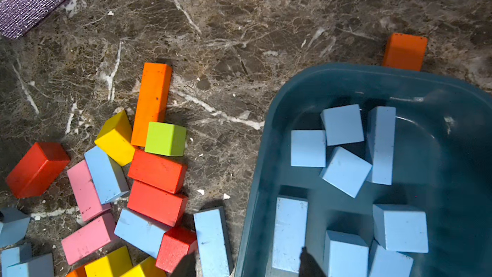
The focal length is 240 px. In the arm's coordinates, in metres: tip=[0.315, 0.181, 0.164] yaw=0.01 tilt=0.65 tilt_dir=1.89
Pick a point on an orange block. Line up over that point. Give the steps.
Orange block: pixel (151, 106)
Spot straight below the gripper: (276, 210)
Offset right in the picture ≈ -0.138 m
Offset up in the picture ≈ 0.098 m
Picture right, in the arm's axes = (cos(yaw), sin(yaw)) = (cos(0.01), sin(0.01)) = (1.000, 0.010)
Picture up, in the arm's axes = (-sin(yaw), cos(yaw)) = (-0.010, 1.000)
Move = offset right × picture right + offset up × picture up = -0.138 × (1.000, 0.010) + 0.098 × (-0.010, 1.000) = (-0.139, 0.097) m
Target = tip + move = (0.315, 0.181) + (-0.139, 0.097) = (0.176, 0.278) m
Length of the move = √((-0.139)² + 0.097²) = 0.169 m
Lined up already (within 0.02 m)? 0.169 ≥ 0.02, so no
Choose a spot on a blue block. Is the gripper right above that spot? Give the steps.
Blue block: pixel (210, 220)
Spot straight below the gripper: (276, 210)
Offset right in the picture ≈ -0.067 m
Offset up in the picture ≈ -0.012 m
Picture right, in the arm's axes = (cos(yaw), sin(yaw)) = (cos(0.01), sin(0.01)) = (1.000, 0.010)
Picture up, in the arm's axes = (-sin(yaw), cos(yaw)) = (-0.010, 1.000)
Move = offset right × picture right + offset up × picture up = -0.067 × (1.000, 0.010) + (-0.012) × (-0.010, 1.000) = (-0.067, -0.013) m
Target = tip + move = (0.315, 0.181) + (-0.067, -0.013) = (0.248, 0.168) m
Length of the move = √((-0.067)² + (-0.013)²) = 0.068 m
Lined up (within 0.02 m)? 0.068 ≥ 0.02, so no
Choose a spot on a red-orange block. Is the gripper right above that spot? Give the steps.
Red-orange block: pixel (42, 163)
Spot straight below the gripper: (276, 210)
Offset right in the picture ≈ -0.263 m
Offset up in the picture ≈ 0.038 m
Picture right, in the arm's axes = (cos(yaw), sin(yaw)) = (cos(0.01), sin(0.01)) = (1.000, 0.010)
Picture up, in the arm's axes = (-sin(yaw), cos(yaw)) = (-0.010, 1.000)
Move = offset right × picture right + offset up × picture up = -0.263 × (1.000, 0.010) + 0.038 × (-0.010, 1.000) = (-0.263, 0.035) m
Target = tip + move = (0.315, 0.181) + (-0.263, 0.035) = (0.052, 0.216) m
Length of the move = √((-0.263)² + 0.035²) = 0.265 m
Lined up (within 0.02 m)? 0.265 ≥ 0.02, so no
